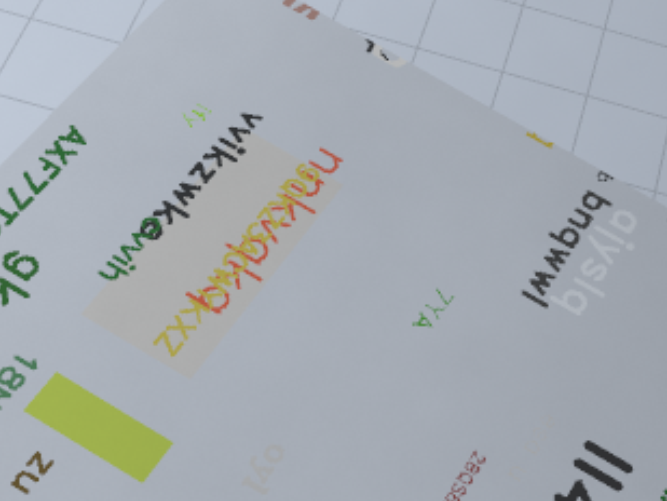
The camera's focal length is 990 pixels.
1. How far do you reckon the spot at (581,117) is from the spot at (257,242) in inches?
3.7
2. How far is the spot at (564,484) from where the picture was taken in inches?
8.8
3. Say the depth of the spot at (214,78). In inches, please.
11.0
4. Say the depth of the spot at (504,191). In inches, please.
10.3
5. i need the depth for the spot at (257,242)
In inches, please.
10.1
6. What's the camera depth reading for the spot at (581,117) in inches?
10.6
